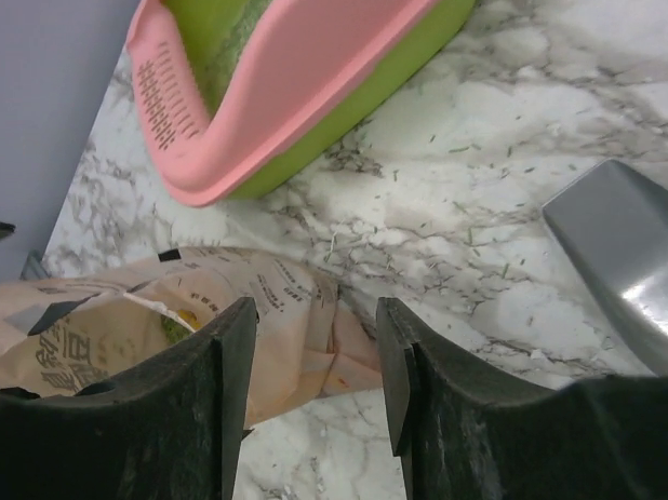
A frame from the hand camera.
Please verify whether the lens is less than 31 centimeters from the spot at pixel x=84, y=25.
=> no
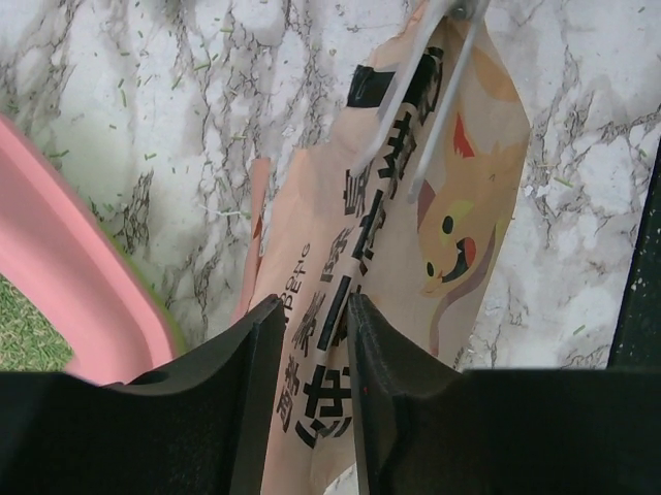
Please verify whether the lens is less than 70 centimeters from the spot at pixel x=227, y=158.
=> yes
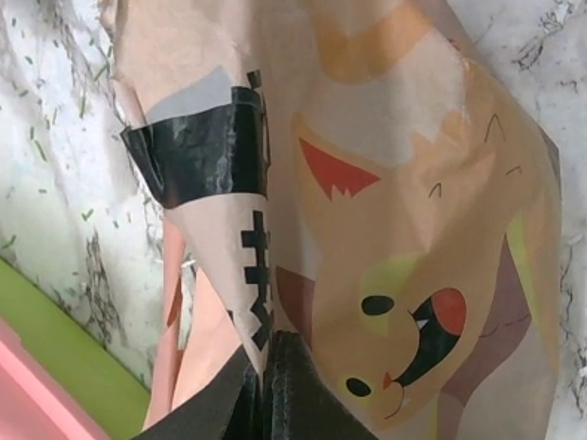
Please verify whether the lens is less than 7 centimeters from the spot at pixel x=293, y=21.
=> no
